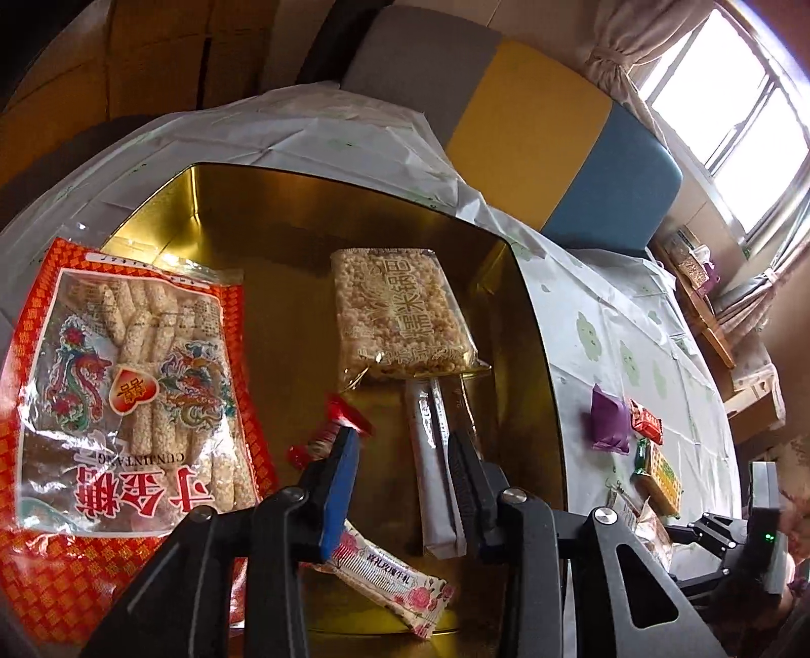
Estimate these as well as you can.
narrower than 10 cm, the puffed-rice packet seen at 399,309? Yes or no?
Yes

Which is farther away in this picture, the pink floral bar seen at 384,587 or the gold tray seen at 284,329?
The gold tray

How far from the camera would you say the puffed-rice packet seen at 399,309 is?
17.9 cm

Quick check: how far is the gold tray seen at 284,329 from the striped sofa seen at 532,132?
88.8 cm

